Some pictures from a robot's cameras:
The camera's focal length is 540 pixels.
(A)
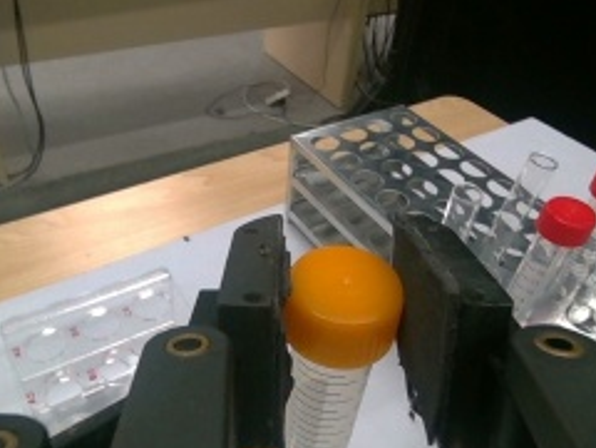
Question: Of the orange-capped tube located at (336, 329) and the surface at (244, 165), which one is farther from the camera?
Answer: surface at (244, 165)

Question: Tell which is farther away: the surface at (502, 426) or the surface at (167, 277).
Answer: surface at (167, 277)

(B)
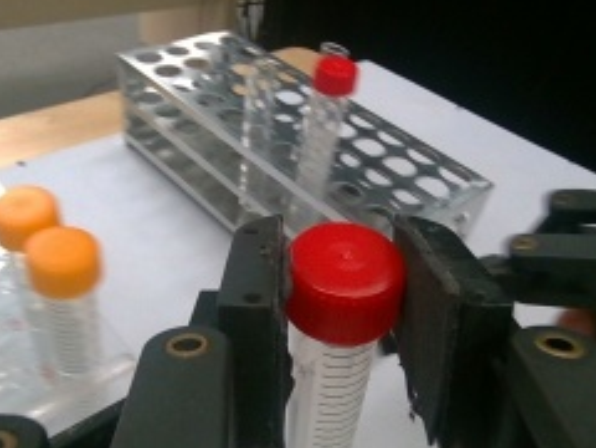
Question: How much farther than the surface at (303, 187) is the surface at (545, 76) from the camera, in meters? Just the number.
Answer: 0.804

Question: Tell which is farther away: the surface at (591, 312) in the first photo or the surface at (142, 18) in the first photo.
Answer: surface at (142, 18) in the first photo

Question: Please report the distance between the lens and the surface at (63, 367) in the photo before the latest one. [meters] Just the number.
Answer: 0.216

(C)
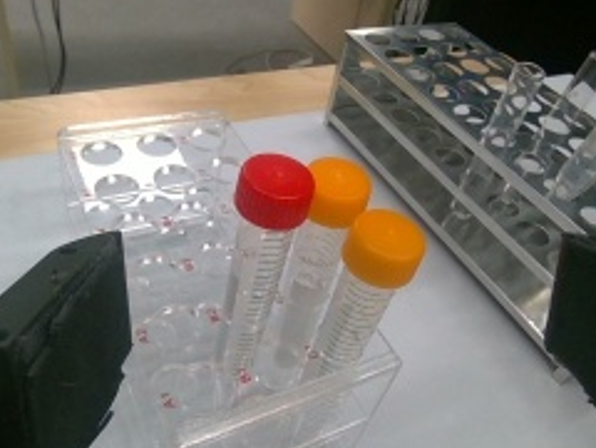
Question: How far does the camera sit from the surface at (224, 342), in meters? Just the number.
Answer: 0.172

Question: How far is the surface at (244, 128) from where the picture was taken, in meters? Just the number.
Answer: 0.393

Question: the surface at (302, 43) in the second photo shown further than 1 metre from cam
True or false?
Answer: True

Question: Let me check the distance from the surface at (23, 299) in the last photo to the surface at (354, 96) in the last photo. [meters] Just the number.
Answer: 0.333

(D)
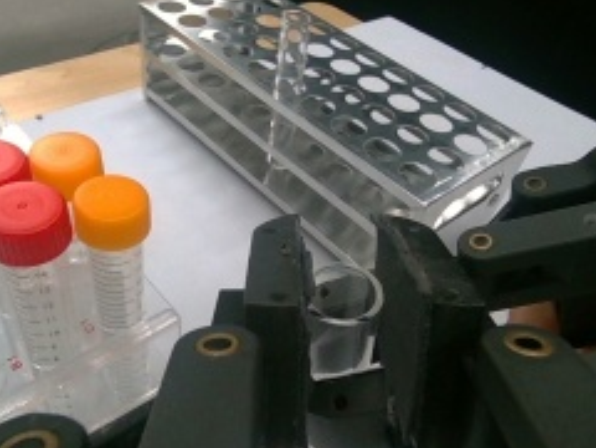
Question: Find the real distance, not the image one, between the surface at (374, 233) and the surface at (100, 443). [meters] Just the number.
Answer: 0.224

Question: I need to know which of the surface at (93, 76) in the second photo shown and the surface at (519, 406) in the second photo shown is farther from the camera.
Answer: surface at (93, 76) in the second photo shown

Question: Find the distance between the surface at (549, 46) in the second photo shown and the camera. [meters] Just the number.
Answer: 1.063

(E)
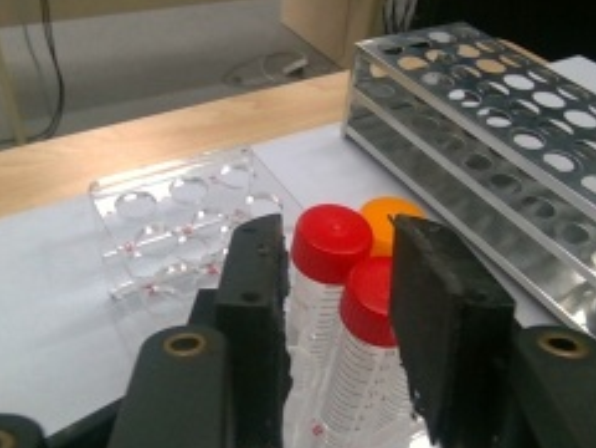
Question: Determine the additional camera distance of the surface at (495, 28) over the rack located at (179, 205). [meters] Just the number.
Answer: 1.172

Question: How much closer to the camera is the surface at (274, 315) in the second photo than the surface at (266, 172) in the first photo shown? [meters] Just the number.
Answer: 0.417

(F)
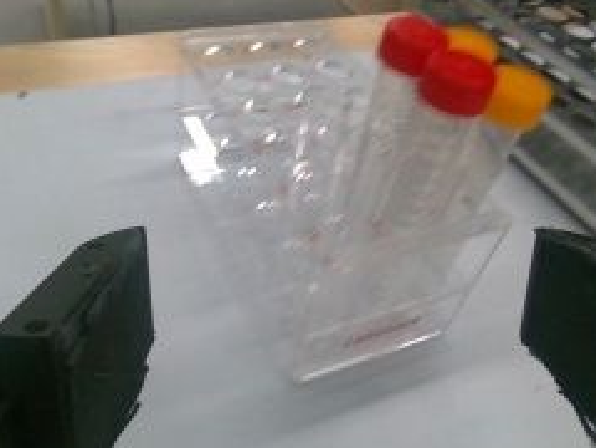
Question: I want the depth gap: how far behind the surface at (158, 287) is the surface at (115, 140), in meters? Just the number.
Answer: 0.071

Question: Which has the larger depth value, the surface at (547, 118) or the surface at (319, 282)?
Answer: surface at (547, 118)

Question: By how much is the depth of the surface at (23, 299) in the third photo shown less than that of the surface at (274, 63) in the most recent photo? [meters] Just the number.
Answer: 0.188

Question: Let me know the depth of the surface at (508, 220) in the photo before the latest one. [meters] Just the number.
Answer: 0.303

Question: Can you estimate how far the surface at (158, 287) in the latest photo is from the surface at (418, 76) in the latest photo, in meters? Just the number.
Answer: 0.144

